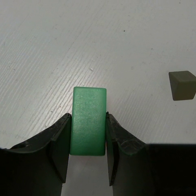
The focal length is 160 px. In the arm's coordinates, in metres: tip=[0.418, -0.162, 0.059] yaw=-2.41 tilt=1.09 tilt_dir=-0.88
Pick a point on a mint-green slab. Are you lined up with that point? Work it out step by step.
Mint-green slab: at (88, 120)
Where the gripper would land if lowered straight down: (88, 117)
Error right in the image ≈ -0.001 m
Error up in the image ≈ -0.004 m
Image right, in the arm's axes = (cos(yaw), sin(yaw)) = (cos(-2.41), sin(-2.41)) = (-0.744, -0.668)
Image up, in the arm's axes = (-sin(yaw), cos(yaw)) = (0.668, -0.744)
Move = error right × image right + error up × image up = -0.001 × (-0.744, -0.668) + (-0.004) × (0.668, -0.744) = (-0.002, 0.004) m
New position = tip + move = (0.418, -0.162) + (-0.002, 0.004) = (0.416, -0.158) m
Distance to move = √((-0.002)² + 0.004²) = 0.004 m
Lined up (within 0.02 m)? 0.004 < 0.02, so yes
